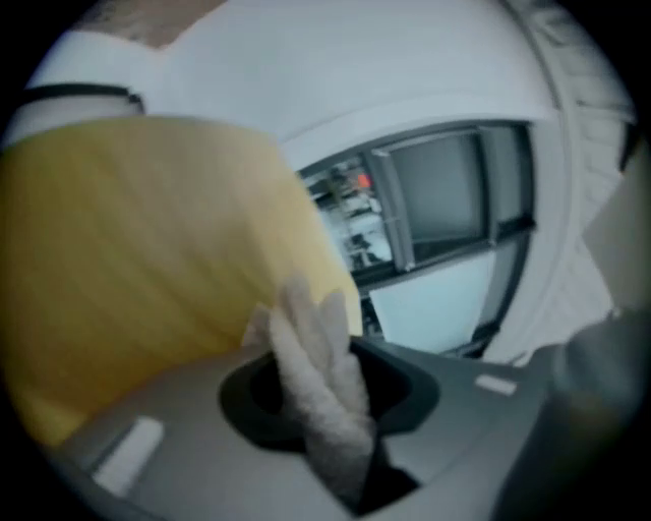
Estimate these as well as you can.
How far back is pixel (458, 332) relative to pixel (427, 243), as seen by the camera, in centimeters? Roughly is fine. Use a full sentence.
Pixel (458, 332) sits deeper in the scene than pixel (427, 243), by 26 centimetres.
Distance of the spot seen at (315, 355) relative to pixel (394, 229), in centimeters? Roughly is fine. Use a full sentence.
The straight-line distance between pixel (394, 229) and the spot seen at (315, 355) is 104 centimetres.
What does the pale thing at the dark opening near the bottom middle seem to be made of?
It seems to be made of soft, fuzzy fabric.
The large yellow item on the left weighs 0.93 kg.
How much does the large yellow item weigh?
It weighs 0.93 kg.
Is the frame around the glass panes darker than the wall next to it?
Yes, the frame is darker than the wall.
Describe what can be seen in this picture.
A wide-angle view shows a pale, fuzzy item at a dark opening in a grey gripper, with a large yellow surface on the left and a framed, window-like panel in a white wall behind.
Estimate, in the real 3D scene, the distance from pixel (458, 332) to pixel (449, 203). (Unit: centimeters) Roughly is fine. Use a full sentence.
The actual distance between pixel (458, 332) and pixel (449, 203) is close to 159 centimetres.
